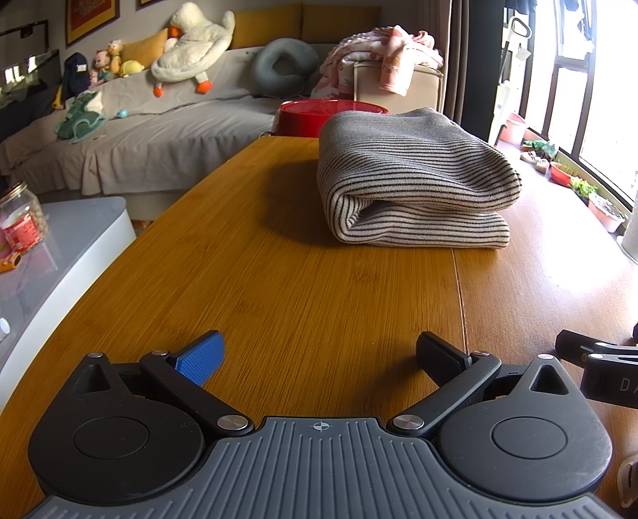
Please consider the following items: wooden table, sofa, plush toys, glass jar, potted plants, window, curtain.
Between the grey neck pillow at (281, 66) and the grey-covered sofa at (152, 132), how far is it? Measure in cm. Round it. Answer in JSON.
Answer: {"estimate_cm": 65}
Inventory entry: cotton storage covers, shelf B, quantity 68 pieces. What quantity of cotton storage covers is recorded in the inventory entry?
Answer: 68 pieces
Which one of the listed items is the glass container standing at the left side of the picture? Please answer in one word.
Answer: Jar
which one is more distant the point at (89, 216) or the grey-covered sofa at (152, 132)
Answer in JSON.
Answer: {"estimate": "grey-covered sofa at (152, 132)"}
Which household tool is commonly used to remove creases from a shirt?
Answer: A clothes iron
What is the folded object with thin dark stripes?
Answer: It is a piece of knitted fabric.
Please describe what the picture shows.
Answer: A black and grey gripper faces a wooden table with a folded striped cloth on it, in a living room with a covered sofa, plush toys and potted plants by a window.
